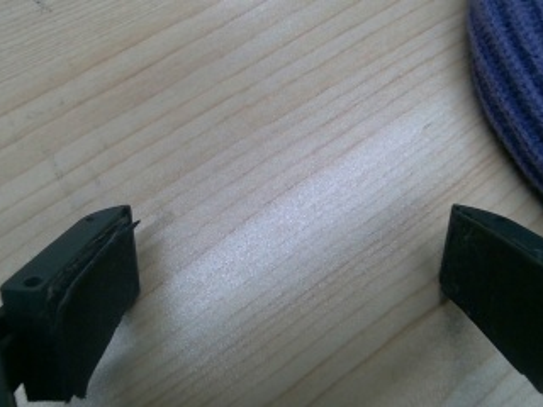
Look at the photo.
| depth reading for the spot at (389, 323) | 0.098 m |
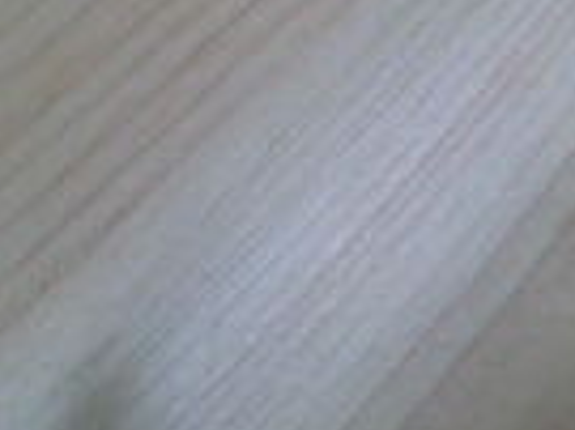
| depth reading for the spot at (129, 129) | 0.139 m |
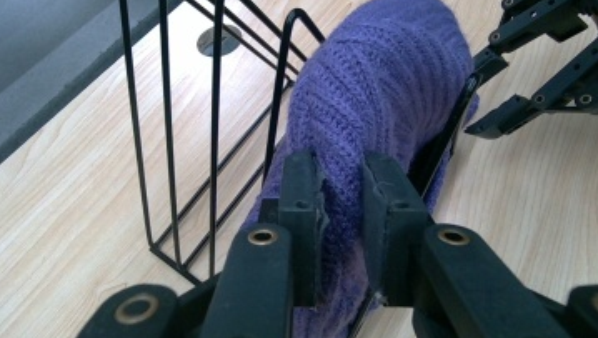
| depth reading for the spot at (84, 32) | 1.320 m |
